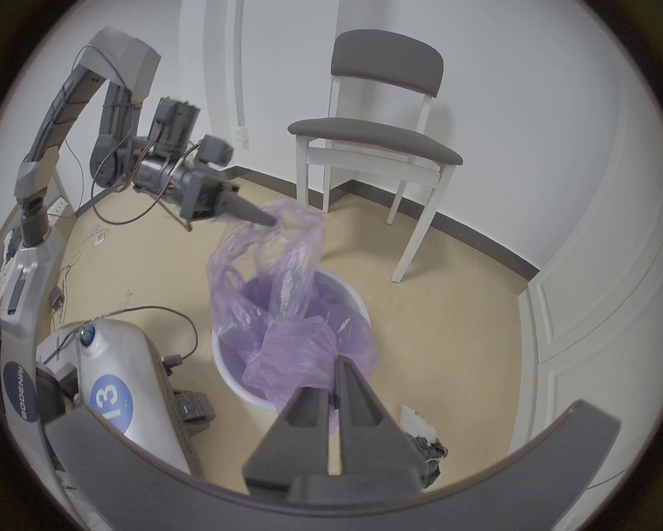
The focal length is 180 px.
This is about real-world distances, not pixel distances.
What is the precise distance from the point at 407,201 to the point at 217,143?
941mm

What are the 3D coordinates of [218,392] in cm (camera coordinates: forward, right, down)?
(33.5, -27.8, 30.9)

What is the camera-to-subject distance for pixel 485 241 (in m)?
0.75

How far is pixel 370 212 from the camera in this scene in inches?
36.58

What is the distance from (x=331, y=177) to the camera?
0.82 metres

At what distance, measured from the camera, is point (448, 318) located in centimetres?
52.6

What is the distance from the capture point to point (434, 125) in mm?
596

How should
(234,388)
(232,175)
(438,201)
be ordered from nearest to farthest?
(234,388), (438,201), (232,175)

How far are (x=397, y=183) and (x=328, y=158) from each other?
65.6cm

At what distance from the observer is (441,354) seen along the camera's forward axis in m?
0.44

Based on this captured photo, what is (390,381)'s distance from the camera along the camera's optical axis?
0.39 meters

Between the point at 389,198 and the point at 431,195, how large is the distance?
0.59 meters

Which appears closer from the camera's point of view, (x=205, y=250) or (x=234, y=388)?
(x=234, y=388)

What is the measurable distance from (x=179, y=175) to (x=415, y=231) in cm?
52.2

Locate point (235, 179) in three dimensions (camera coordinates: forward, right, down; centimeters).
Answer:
(114.2, -70.6, -63.3)

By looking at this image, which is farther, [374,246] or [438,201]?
[374,246]

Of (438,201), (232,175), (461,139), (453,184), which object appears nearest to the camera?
(438,201)

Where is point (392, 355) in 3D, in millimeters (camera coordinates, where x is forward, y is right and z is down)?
(441, 165, 243)

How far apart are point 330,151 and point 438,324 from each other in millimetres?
581

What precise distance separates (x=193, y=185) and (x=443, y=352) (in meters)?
0.65

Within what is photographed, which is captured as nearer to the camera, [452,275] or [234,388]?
[234,388]

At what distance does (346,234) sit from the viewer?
2.547ft

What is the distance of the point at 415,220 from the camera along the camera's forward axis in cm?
92.3
